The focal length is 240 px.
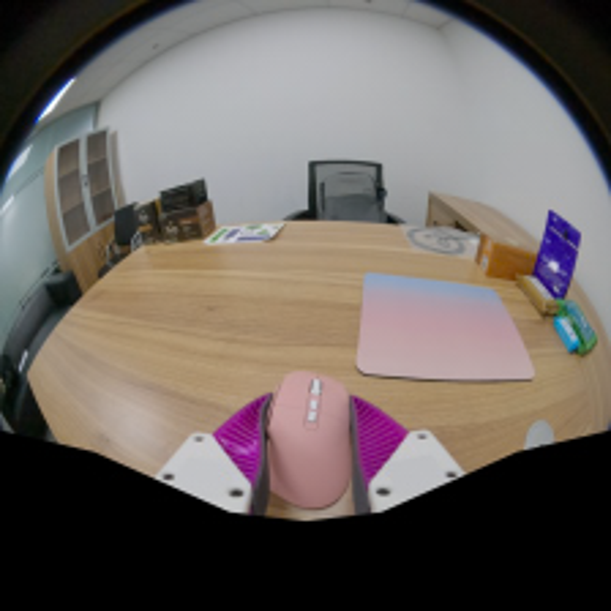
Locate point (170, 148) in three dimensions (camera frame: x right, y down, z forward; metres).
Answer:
(-1.177, -1.356, 1.466)

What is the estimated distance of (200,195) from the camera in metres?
0.568

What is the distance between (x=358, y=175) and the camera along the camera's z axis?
1.095 m

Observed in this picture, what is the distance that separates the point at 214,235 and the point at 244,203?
129.4 cm

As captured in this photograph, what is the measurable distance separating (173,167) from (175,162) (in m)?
0.058

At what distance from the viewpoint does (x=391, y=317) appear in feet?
0.989

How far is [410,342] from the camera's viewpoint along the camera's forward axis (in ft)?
0.868

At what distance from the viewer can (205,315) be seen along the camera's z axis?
0.332 meters

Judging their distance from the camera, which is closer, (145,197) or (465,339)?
(465,339)

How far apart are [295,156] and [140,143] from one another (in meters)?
1.590

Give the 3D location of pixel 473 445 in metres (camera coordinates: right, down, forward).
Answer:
(0.157, 0.132, 0.148)

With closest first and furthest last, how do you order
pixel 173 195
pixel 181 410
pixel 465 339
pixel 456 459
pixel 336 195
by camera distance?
pixel 456 459
pixel 181 410
pixel 465 339
pixel 173 195
pixel 336 195

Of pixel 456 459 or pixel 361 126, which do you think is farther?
pixel 361 126

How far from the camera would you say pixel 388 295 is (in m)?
0.342

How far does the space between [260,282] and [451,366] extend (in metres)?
0.314

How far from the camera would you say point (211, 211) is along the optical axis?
0.636 m

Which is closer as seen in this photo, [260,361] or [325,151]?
[260,361]

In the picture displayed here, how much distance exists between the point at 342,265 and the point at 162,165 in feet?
6.984

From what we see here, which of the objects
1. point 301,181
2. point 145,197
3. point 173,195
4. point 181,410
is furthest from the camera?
point 145,197

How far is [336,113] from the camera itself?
1217 mm

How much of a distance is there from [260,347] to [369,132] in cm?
164.9

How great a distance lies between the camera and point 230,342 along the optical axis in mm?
285

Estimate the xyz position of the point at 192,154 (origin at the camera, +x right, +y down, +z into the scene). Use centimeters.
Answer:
(-93.8, -124.3, 150.3)
